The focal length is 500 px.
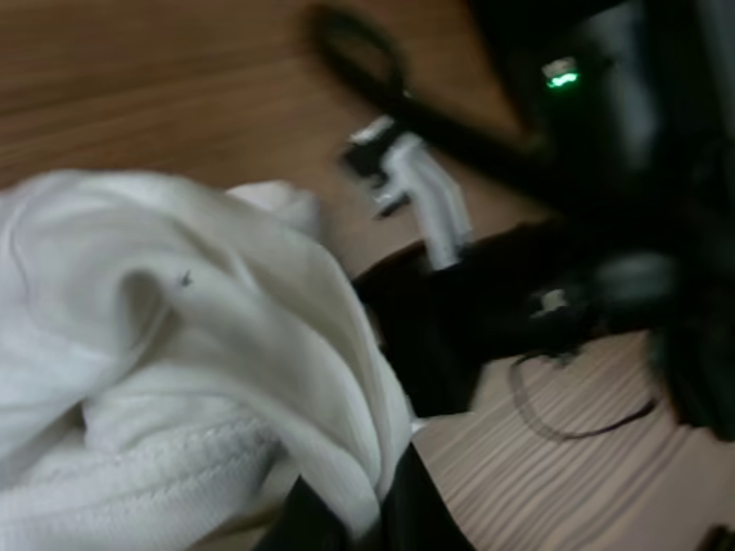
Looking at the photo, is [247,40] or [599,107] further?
[247,40]

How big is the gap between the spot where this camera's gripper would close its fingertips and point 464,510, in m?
0.26

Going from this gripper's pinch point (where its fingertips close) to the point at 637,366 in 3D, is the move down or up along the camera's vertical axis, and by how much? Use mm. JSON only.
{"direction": "down", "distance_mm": 45}

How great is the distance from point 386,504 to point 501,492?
308 mm

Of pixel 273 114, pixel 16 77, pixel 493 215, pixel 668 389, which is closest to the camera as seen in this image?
pixel 16 77

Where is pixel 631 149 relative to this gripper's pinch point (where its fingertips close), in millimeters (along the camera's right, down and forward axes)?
(88, -76, 68)

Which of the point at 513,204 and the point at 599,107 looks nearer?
the point at 599,107

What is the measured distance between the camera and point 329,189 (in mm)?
315

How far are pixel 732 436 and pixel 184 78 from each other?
1.783ft

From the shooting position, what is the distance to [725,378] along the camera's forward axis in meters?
0.46

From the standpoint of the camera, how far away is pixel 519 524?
339mm

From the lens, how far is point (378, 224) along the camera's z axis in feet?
1.07

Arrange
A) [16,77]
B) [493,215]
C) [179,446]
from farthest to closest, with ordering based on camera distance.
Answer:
[493,215] > [16,77] > [179,446]

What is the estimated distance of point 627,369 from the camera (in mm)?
420

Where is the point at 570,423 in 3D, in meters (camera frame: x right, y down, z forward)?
(0.155, 0.113, 0.378)

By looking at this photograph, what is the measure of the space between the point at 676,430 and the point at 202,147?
1.487 feet

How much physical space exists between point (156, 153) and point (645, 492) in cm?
44.3

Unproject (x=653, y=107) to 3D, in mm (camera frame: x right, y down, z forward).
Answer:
(91, -54, 157)

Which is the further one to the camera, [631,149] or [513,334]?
[513,334]

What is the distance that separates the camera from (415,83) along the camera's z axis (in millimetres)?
364

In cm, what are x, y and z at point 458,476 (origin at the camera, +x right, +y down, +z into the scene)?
(5.9, 13.2, 32.3)

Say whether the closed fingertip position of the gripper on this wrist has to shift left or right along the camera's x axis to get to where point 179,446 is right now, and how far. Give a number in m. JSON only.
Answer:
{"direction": "left", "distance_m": 0.057}

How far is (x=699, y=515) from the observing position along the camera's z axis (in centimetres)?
43.4

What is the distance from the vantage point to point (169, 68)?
0.918ft

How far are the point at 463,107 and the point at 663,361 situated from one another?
29.0 cm

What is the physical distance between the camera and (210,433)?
5.89 inches

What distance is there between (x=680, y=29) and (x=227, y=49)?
0.796 ft
